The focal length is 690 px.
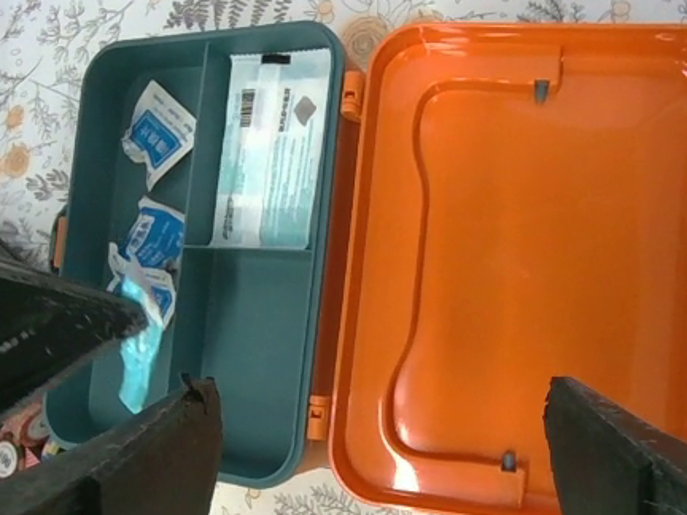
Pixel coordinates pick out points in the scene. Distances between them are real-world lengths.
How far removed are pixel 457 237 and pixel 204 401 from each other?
0.675 feet

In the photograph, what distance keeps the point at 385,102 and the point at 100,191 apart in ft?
0.562

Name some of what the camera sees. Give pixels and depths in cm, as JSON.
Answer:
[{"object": "kit", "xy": [248, 348], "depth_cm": 34.3}]

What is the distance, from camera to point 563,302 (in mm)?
306

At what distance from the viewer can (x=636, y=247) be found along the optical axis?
30.0cm

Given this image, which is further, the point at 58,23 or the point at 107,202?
the point at 58,23

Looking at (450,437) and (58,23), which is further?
(58,23)

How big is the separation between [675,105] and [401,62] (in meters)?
0.126

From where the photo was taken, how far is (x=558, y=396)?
0.443 ft

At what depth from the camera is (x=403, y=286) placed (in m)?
0.315

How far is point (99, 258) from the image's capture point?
39.3 cm

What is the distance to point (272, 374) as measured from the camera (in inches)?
13.17

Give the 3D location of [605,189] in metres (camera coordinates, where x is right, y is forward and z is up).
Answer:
(0.119, 0.308, 0.030)

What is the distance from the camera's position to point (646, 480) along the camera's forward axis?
87 millimetres

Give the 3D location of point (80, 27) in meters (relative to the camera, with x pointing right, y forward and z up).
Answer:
(-0.212, 0.585, 0.185)

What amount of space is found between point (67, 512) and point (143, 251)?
30.5 cm

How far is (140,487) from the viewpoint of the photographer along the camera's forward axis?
0.333 ft

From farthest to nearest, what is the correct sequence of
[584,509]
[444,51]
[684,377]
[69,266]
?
[69,266]
[444,51]
[684,377]
[584,509]
